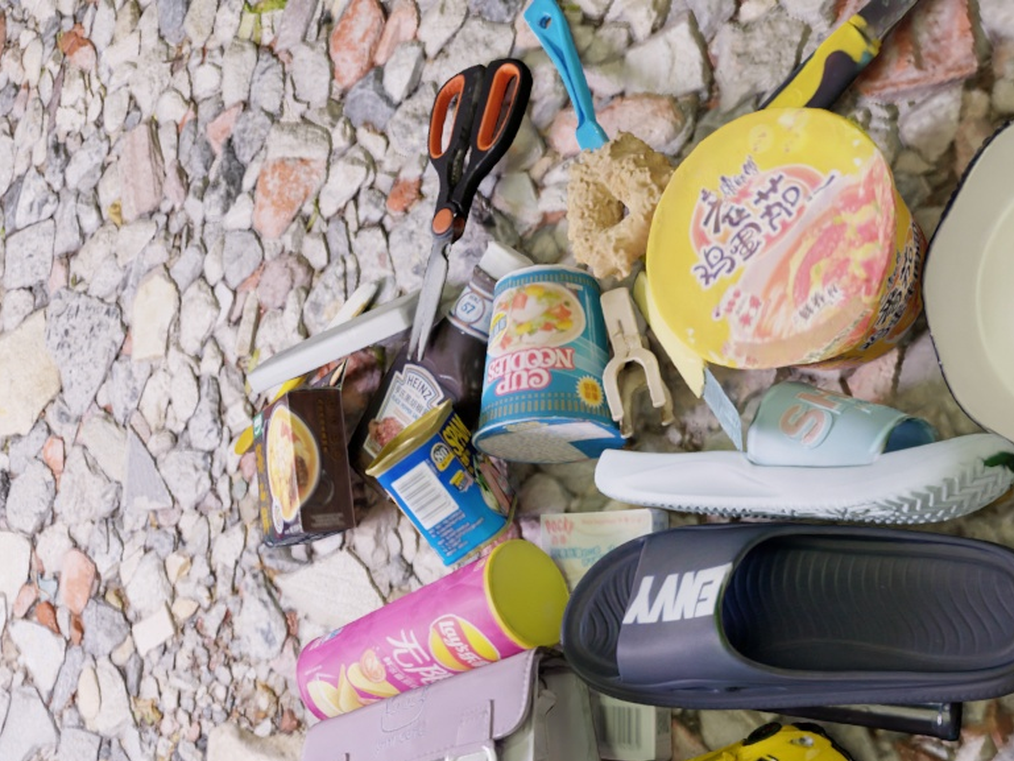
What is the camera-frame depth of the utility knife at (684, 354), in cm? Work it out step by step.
Edges: (633, 283), (745, 446)
Actual size across the line of sight ≈ 11.4 cm
Size in pixels = √((745 − 633)² + (446 − 283)²) = 198 px
Focal length ≈ 1210 px
Distance = focal length × actual size / size in pixels = 1210 × 11.4 / 198 = 69.7 cm
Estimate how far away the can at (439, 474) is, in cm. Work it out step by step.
Edges: (403, 429), (489, 548)
Actual size across the line of sight ≈ 9.6 cm
Size in pixels = √((489 − 403)² + (548 − 429)²) = 147 px
Distance = focal length × actual size / size in pixels = 1210 × 9.6 / 147 = 79.0 cm
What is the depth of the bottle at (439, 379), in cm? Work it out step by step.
Edges: (496, 241), (358, 488)
Actual size across the line of sight ≈ 20.1 cm
Size in pixels = √((496 − 358)² + (488 − 241)²) = 283 px
Distance = focal length × actual size / size in pixels = 1210 × 20.1 / 283 = 85.9 cm
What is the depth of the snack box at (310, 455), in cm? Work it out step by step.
Edges: (298, 378), (310, 541)
Actual size across the line of sight ≈ 12.2 cm
Size in pixels = √((310 − 298)² + (541 − 378)²) = 163 px
Distance = focal length × actual size / size in pixels = 1210 × 12.2 / 163 = 90.6 cm
